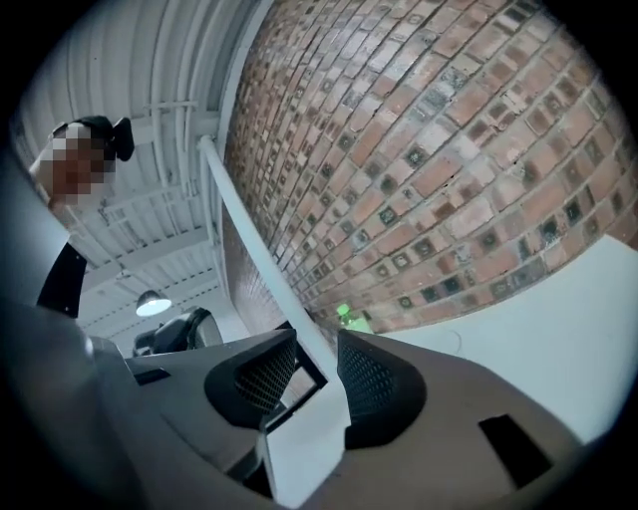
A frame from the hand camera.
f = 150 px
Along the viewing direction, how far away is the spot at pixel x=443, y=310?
approx. 14 in
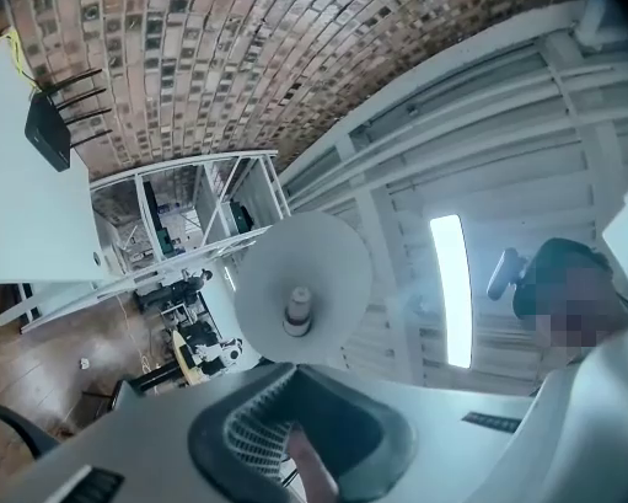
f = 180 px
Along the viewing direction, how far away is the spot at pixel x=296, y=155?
approx. 70 in
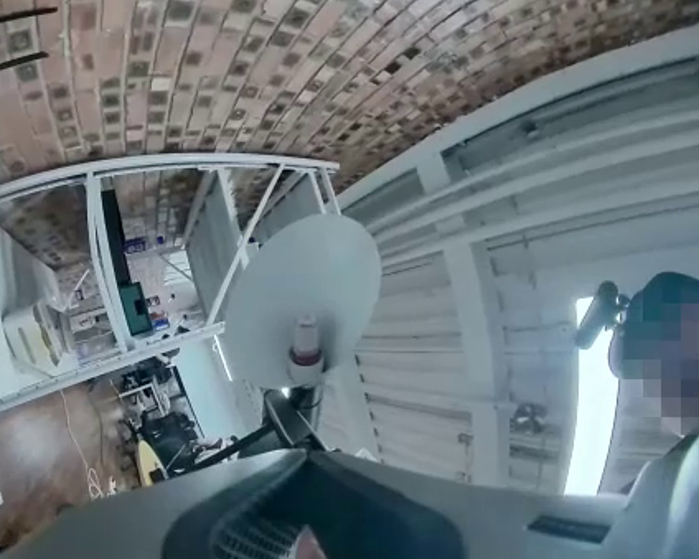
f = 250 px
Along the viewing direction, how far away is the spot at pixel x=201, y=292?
approx. 56 in
